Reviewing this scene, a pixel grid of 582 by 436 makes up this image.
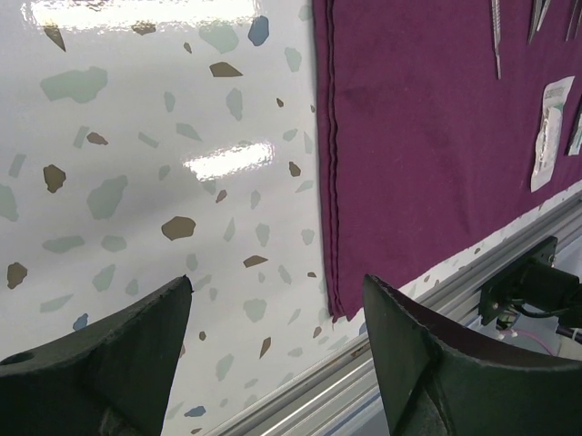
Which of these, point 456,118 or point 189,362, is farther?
point 456,118

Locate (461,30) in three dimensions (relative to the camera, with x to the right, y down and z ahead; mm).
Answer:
(132, -152, 280)

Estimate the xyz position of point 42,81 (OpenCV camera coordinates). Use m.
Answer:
(-0.106, -0.058, 0.145)

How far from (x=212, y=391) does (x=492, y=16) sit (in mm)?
376

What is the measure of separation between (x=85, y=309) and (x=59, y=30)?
132 mm

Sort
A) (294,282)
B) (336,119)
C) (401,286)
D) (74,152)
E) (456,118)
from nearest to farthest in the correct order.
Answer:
(74,152) → (336,119) → (294,282) → (456,118) → (401,286)

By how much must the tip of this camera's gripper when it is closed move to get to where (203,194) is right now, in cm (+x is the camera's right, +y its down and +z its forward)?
(-4.5, -3.9, 5.4)

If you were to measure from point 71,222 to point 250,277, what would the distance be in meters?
0.11

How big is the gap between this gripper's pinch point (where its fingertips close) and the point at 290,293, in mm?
123

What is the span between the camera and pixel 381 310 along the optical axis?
11.8 centimetres

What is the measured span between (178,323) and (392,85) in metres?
0.21

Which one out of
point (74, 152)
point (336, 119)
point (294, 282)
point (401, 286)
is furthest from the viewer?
point (401, 286)

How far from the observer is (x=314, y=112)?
0.749ft

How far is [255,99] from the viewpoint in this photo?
202 mm

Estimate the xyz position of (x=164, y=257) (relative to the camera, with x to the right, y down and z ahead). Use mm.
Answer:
(-75, 21, 200)

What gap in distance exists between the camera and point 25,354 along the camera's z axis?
75 mm

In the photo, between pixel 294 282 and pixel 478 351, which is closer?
pixel 478 351

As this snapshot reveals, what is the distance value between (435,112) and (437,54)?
4.4 cm

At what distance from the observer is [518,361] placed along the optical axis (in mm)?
61

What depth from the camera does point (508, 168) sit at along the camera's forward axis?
39.8 cm

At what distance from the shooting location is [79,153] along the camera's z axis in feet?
0.53

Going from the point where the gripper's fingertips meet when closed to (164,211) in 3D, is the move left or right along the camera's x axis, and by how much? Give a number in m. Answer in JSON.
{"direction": "left", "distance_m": 0.064}

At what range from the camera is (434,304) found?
0.41 meters

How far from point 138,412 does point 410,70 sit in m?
0.26

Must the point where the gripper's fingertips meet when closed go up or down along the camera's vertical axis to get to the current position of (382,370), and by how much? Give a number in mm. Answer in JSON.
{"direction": "down", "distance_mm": 26}

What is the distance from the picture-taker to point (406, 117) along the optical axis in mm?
272

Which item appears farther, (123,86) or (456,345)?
(123,86)
